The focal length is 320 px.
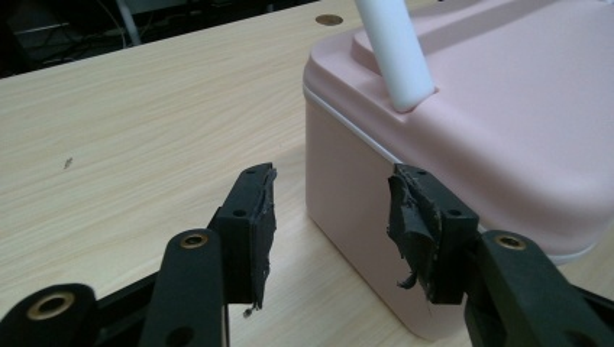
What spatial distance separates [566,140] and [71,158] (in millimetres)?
388

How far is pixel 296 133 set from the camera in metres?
0.35

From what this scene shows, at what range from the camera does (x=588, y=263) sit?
25.1 cm

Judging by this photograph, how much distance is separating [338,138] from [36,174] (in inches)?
11.92

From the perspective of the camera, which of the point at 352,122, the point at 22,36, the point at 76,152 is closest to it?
the point at 352,122

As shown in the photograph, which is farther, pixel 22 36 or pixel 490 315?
pixel 22 36

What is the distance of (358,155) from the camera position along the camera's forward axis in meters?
0.17

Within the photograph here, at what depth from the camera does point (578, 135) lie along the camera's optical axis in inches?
4.60

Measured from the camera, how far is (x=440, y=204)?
0.08 meters

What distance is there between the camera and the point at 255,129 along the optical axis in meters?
0.35

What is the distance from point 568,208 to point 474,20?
0.13 m

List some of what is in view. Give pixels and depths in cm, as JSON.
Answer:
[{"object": "white handle", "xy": [394, 49], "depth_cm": 12.4}]

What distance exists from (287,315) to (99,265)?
0.494 feet

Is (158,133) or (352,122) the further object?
(158,133)

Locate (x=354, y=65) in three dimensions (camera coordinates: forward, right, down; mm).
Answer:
(163, 24, -56)

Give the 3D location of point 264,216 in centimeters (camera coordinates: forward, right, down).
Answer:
(8.4, -1.1, 1.1)

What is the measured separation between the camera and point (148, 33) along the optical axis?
1.78 m

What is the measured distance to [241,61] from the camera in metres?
0.45
